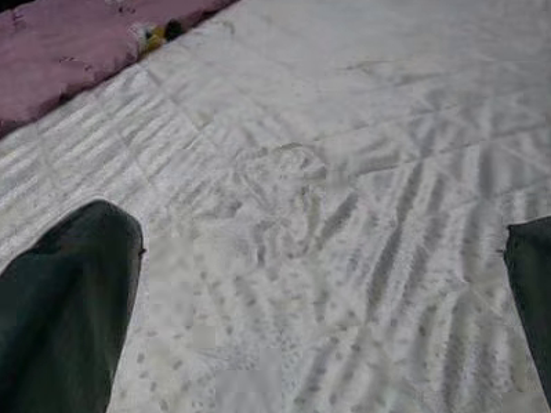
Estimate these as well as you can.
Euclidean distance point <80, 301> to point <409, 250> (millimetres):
447
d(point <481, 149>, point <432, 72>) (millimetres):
235
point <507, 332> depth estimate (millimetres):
411
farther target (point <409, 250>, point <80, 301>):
point <409, 250>
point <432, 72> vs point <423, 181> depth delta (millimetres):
241
